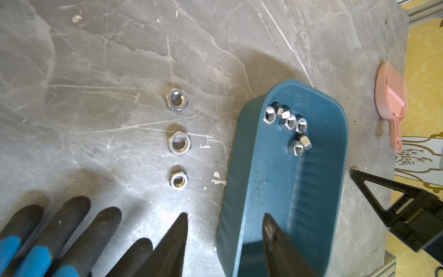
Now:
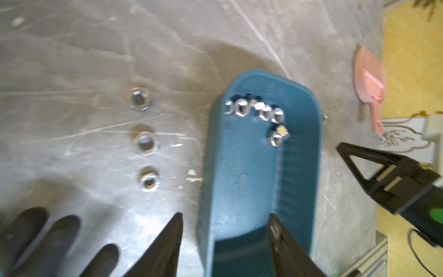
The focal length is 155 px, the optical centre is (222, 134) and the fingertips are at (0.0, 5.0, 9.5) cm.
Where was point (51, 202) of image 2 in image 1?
[90, 192]
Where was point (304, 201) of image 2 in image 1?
[323, 214]
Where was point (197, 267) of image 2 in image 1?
[214, 269]
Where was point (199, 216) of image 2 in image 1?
[221, 218]
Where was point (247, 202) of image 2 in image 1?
[265, 209]
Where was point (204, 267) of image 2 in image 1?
[226, 269]
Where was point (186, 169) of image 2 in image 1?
[212, 171]
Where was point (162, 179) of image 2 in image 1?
[190, 178]
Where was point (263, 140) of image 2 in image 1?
[284, 148]
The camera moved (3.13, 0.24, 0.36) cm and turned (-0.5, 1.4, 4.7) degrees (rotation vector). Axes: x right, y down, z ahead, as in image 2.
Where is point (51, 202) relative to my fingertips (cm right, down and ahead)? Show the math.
Match in image 1: (90, 192)
Lens distortion: small
Without the rotation = (90, 192) rotated by (0.5, -1.4, -4.7) degrees = (89, 203)
Parallax in x = 89 - 51 = 38 px
Pixels from centre = 89 - 222 = -133 px
Depth = (focal length * move right - pixels from centre * move ahead) / parallax = (155 * 3.13 - (-133) * 0.36) / 38 = (485.15 - (-47.88)) / 38 = 533.03 / 38 = 14.0 cm
Right of the camera: about -15.5 cm
Down from the camera: about 5.8 cm
From the fingertips = (right, down, depth) - fingertips = (-15.5, 5.8, 14.0) - (0.0, 5.0, 9.5) = (-15.5, 0.8, 4.5) cm
If I closed now, would that point be between the fingertips? no
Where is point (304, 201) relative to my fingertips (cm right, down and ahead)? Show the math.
Match in image 1: (323, 214)
Lens distortion: small
Without the rotation = (323, 214) rotated by (0.5, -1.4, -4.7) degrees = (323, 203)
Parallax in x = 323 - 304 = 19 px
Pixels from centre = 323 - 222 = 101 px
Depth = (focal length * move right - pixels from centre * move ahead) / parallax = (155 * 3.13 - 101 * 0.36) / 19 = (485.15 - 36.36) / 19 = 448.79 / 19 = 23.6 cm
Right of the camera: about 12.5 cm
Down from the camera: about 9.6 cm
From the fingertips = (right, down, depth) - fingertips = (12.5, 9.6, 23.6) - (0.0, 5.0, 9.5) = (12.5, 4.6, 14.1) cm
If I closed now, would that point be between the fingertips? no
